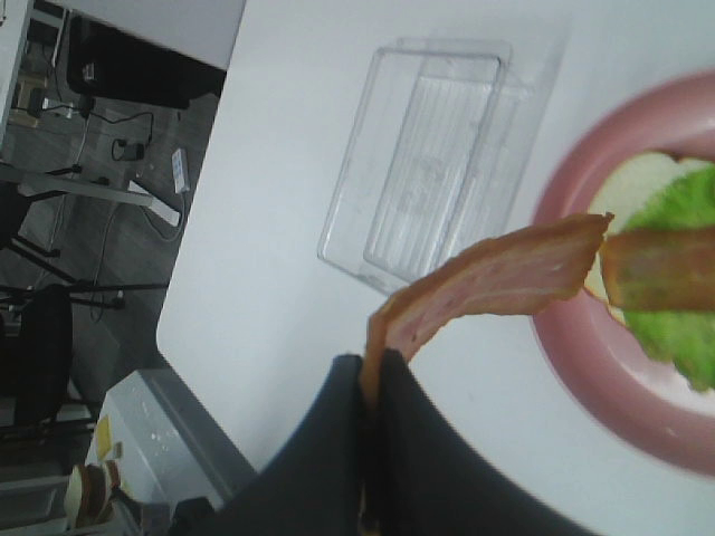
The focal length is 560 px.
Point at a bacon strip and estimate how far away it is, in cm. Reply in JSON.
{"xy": [656, 270], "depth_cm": 30.8}
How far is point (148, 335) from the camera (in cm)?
278.0
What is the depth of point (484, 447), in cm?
40.3
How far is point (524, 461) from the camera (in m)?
0.38
